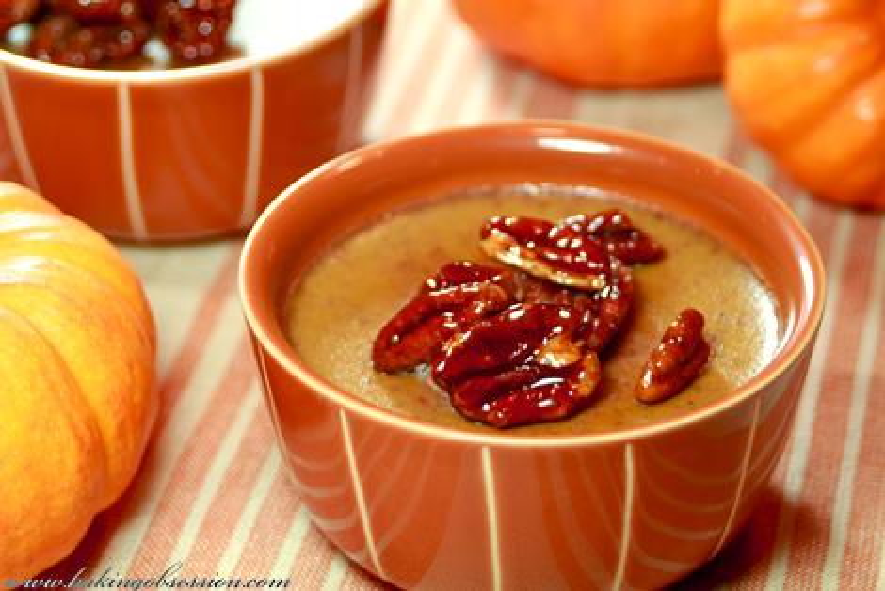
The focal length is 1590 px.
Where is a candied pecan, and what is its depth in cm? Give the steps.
Position in the image: (518, 366)
Opposite edges: (434, 379), (597, 356)
Size in pixels = sqrt((597 - 434)^2 + (379 - 356)^2) = 165 px
Real size ≈ 2.9 cm
Depth = focal length * real size / size in pixels = 1590 * 2.9 / 165 = 27.9 cm
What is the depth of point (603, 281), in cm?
29.5
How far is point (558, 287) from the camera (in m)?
0.300
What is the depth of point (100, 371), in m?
0.296
